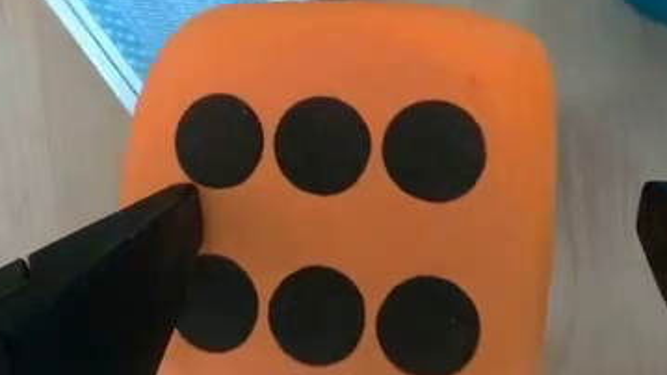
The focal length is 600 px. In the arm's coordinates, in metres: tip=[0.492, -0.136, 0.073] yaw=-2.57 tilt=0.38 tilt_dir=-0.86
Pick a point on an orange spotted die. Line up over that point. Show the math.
Orange spotted die: pixel (350, 116)
Where the gripper would land: (417, 205)
Error right in the image ≈ -0.011 m
Error up in the image ≈ 0.016 m
Image right, in the arm's axes = (cos(yaw), sin(yaw)) = (cos(-2.57), sin(-2.57)) = (-0.841, -0.541)
Image up, in the arm's axes = (-sin(yaw), cos(yaw)) = (0.541, -0.841)
Move = error right · image right + error up · image up = -0.011 · (-0.841, -0.541) + 0.016 · (0.541, -0.841) = (0.018, -0.008) m
Target = tip + move = (0.492, -0.136) + (0.018, -0.008) = (0.510, -0.144) m
Length of the move = √(0.018² + (-0.008)²) = 0.01970 m
Already lined up (within 0.02 m)? 0.01970 < 0.02, so yes
